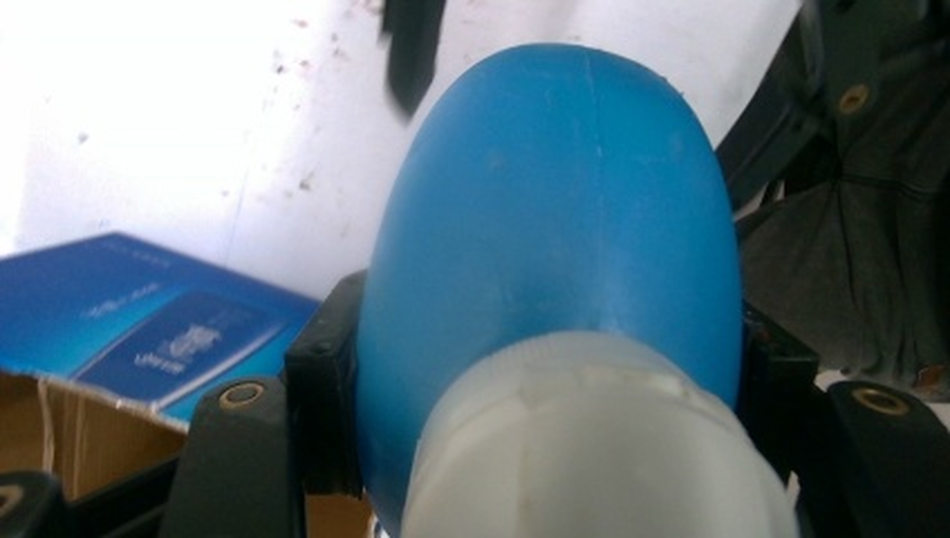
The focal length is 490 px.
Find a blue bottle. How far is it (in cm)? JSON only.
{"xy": [559, 218], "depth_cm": 7.0}
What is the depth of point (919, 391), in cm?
42.0
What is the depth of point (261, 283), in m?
0.354
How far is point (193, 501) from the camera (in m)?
0.051
